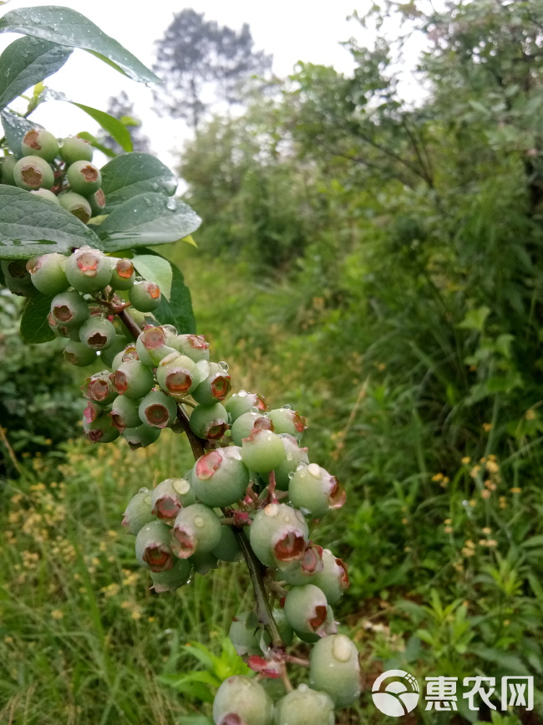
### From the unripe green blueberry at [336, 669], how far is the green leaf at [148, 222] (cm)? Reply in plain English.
Straight-line distance, the unripe green blueberry at [336, 669] to the green leaf at [148, 222]: 12 cm.

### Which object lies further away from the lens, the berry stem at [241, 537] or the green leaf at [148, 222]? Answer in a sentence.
Of the berry stem at [241, 537] and the green leaf at [148, 222], the more remote from the camera is the green leaf.

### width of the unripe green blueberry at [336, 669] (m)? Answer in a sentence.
Edge to edge, the unripe green blueberry at [336, 669] spans 0.01 m.

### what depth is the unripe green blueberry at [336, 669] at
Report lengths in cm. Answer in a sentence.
The unripe green blueberry at [336, 669] is at a depth of 12 cm.

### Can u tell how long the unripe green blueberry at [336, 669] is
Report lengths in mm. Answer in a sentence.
Judging from the image, the unripe green blueberry at [336, 669] is about 13 mm long.

